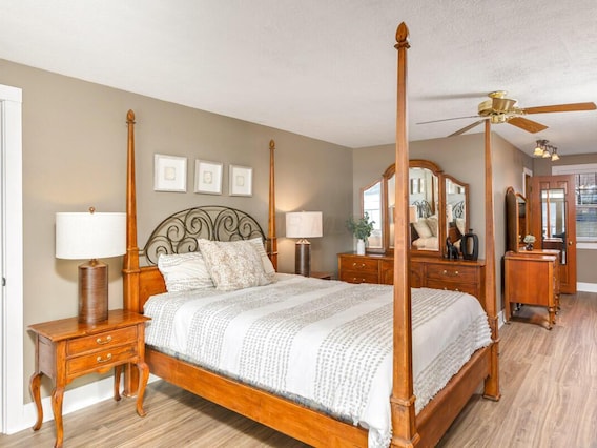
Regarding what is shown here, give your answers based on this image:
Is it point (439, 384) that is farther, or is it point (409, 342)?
point (439, 384)

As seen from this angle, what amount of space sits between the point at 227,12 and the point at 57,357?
2.24 meters

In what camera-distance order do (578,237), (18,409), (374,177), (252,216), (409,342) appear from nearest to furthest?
(409,342)
(18,409)
(252,216)
(374,177)
(578,237)

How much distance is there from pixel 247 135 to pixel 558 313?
4.96 m

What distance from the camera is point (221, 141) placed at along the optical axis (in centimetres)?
407

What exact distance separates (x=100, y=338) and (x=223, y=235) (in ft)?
5.51

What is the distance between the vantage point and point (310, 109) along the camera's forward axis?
12.8ft

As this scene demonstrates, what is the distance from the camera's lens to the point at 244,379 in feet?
7.75

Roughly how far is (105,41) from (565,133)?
17.3 ft

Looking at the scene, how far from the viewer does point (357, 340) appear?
206 cm

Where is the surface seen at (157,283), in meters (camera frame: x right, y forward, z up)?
(-1.21, 3.35, -0.51)

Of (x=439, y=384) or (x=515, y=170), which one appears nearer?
(x=439, y=384)

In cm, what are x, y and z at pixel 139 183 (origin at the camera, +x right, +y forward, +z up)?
(-137, 339, 35)

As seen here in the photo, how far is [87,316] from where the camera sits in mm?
2703

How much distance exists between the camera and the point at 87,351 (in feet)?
8.38

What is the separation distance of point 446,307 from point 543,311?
159 inches

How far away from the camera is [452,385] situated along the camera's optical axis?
93.3 inches

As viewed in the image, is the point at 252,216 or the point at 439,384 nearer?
the point at 439,384

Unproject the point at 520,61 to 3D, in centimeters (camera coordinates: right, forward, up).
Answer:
(149, 266, 109)

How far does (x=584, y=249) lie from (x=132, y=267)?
749cm

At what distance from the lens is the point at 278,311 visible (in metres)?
2.59

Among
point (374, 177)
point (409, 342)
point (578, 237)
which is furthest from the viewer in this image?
point (578, 237)

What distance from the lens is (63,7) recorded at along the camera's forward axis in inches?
77.5
